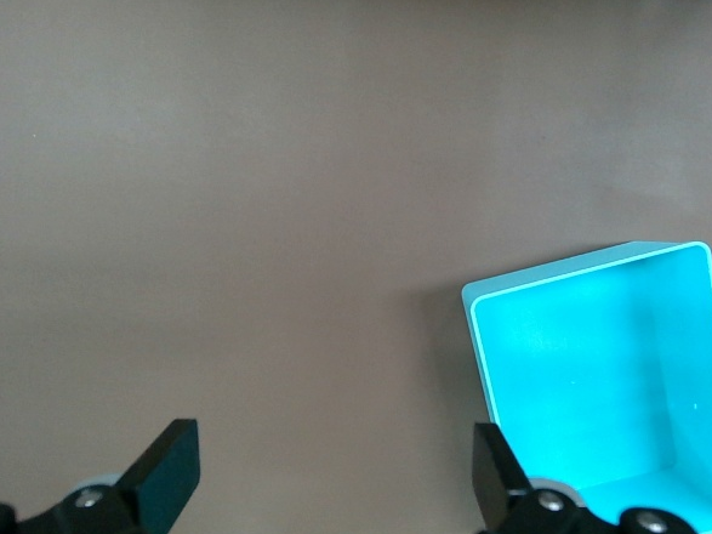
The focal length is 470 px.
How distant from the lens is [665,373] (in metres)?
0.56

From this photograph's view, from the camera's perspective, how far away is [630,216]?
0.54 m

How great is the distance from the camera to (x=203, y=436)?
59.6 cm

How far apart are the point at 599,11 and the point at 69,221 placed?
648mm

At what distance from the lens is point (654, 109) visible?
51.9 cm

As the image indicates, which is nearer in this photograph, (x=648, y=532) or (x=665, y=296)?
(x=648, y=532)

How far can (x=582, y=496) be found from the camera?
0.58 metres

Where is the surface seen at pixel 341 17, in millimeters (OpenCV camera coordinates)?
(-16, -274, 511)

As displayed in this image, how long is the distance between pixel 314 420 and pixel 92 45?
503 mm

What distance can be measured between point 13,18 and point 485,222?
57.0cm

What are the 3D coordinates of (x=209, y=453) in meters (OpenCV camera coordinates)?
(-0.185, 0.235, 0.600)

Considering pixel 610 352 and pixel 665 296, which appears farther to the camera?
pixel 610 352

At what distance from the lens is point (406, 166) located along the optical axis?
536 millimetres

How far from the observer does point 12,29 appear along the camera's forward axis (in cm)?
52.2

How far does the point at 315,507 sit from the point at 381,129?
18.96 inches

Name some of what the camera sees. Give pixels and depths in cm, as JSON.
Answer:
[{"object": "blue box", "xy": [601, 387], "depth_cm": 57.2}]

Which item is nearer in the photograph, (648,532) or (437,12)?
(648,532)

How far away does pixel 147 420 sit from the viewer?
1.948ft
